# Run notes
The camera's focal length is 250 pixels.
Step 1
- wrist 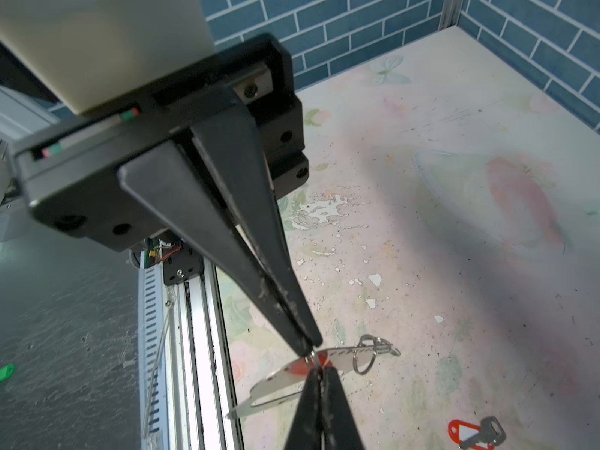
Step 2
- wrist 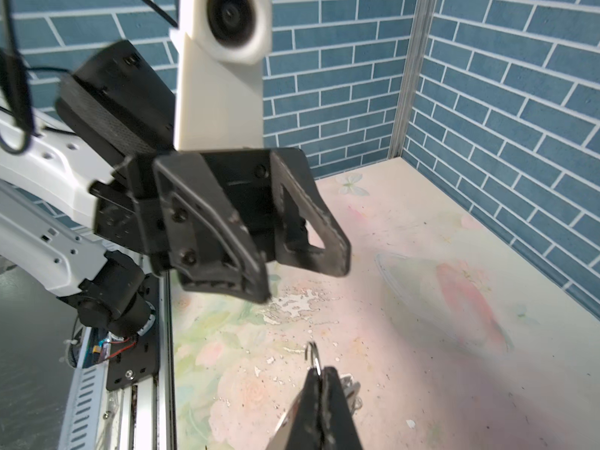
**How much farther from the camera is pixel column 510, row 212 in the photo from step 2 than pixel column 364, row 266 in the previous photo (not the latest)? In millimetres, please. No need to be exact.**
145 mm.

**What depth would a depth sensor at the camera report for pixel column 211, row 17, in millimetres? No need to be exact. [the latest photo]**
110 mm.

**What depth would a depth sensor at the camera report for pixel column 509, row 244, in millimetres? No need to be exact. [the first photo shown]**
361 mm.

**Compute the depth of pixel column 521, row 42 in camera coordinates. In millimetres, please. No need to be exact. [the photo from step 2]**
455 mm.

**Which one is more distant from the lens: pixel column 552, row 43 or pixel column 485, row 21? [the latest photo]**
Pixel column 485, row 21.

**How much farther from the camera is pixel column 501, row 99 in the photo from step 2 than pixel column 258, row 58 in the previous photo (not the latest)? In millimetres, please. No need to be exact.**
419 mm.

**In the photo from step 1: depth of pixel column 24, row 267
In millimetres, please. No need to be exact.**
566 mm.

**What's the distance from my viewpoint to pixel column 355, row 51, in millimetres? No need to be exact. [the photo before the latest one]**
672 mm.

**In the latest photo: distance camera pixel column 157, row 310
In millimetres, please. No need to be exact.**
480 mm.

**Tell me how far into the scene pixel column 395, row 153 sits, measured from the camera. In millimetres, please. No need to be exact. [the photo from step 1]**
488 mm.

